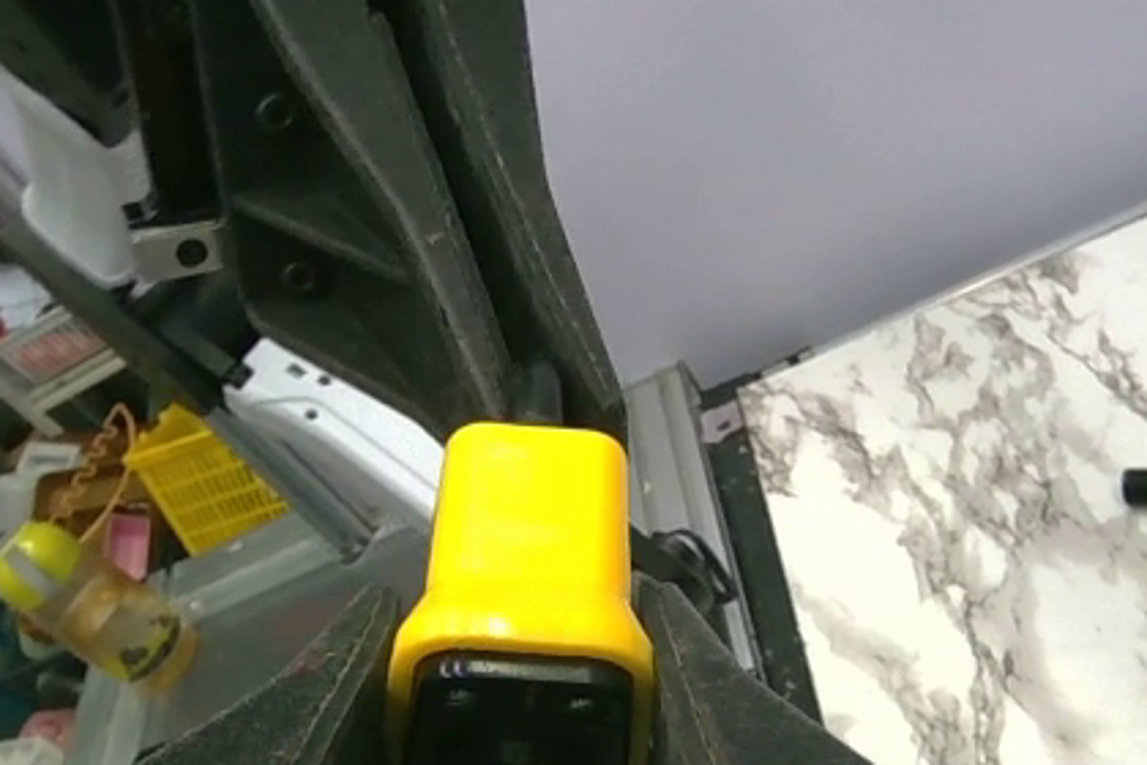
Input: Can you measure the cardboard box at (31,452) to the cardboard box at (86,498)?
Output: 265 mm
